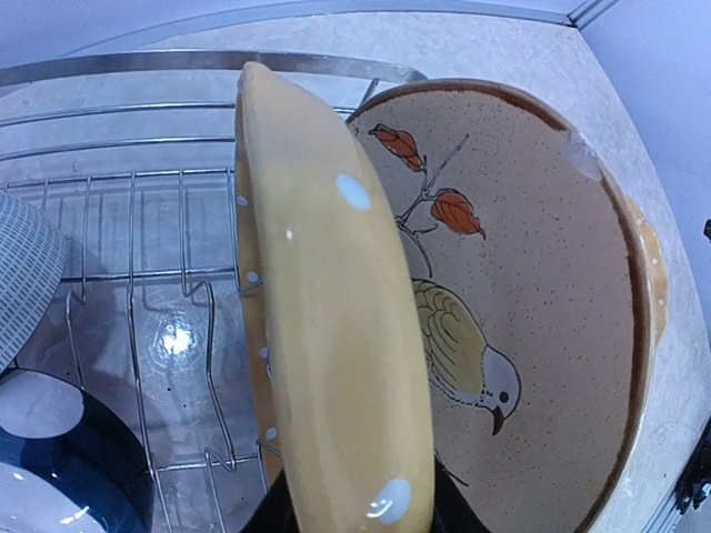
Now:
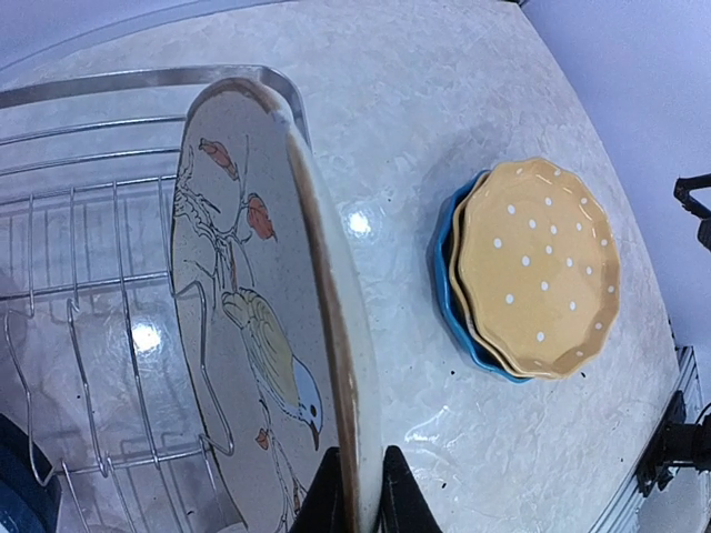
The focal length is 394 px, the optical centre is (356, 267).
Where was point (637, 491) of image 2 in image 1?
[675, 508]
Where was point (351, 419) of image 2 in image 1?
moved
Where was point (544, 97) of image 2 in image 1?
[606, 121]
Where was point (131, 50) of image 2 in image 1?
[232, 41]
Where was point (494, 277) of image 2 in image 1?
hidden
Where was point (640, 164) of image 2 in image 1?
[688, 190]
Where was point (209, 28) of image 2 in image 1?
[309, 29]
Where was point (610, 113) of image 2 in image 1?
[662, 140]
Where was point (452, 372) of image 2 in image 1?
hidden
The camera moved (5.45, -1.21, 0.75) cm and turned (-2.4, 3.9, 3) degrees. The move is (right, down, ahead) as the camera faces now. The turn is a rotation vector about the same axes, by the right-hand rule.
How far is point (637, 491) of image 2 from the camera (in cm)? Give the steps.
In image 1: (675, 508)
Lens distortion: too large to triangulate
Estimated depth ≈ 41.3 cm
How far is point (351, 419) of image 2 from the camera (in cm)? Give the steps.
In image 1: it moved, so can't triangulate
Estimated depth ≈ 6.2 cm
